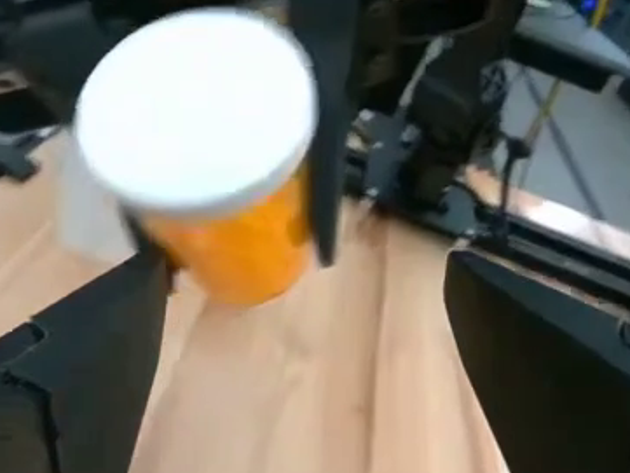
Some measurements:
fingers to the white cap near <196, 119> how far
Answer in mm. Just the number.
37
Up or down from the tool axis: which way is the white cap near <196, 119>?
up
